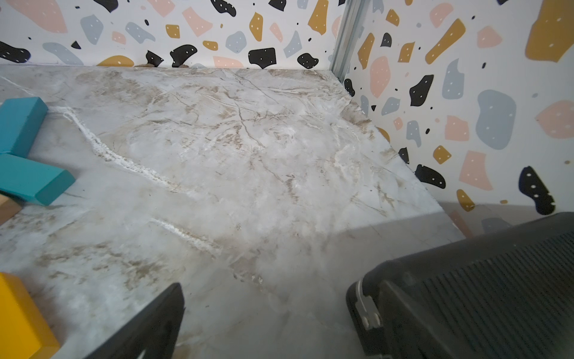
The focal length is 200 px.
Length of the straight line joining the surface at (60, 319) and the surface at (337, 98)? Answer: 15.9 inches.
Give the depth of the surface at (192, 159) relative to the camera. Answer: 8.9 inches.
Would the surface at (441, 178) be more than 20 inches from the camera in this shot? Answer: Nope.
Checking: how far is the surface at (300, 259) from my camera right now? Answer: 6.7 inches.
Tell me which of the surface at (208, 177) and the surface at (337, 98) sits nearer to the lens. Answer: The surface at (208, 177).
How far is the surface at (142, 323) from where the picture was taken? Answer: 2.7 inches.
please estimate depth for the surface at (60, 319) Answer: 4.9 inches.
Could you tell me how far apart the surface at (142, 323) and the surface at (300, 259) really are? Answer: 4.8 inches.
